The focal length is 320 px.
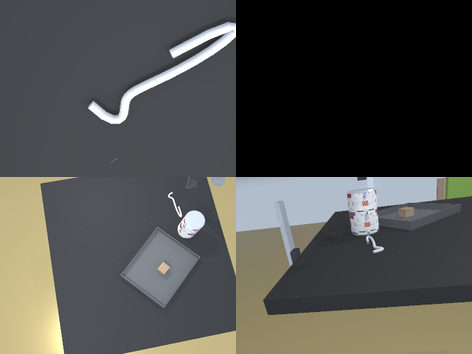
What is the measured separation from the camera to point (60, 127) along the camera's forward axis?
0.797 feet

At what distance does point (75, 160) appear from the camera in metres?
0.254

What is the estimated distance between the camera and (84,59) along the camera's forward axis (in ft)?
0.721

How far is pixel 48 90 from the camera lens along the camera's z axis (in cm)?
23.2

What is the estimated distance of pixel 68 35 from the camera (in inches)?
8.42

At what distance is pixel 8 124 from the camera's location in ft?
0.805

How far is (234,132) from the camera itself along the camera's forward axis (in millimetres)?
233

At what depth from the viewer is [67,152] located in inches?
9.88
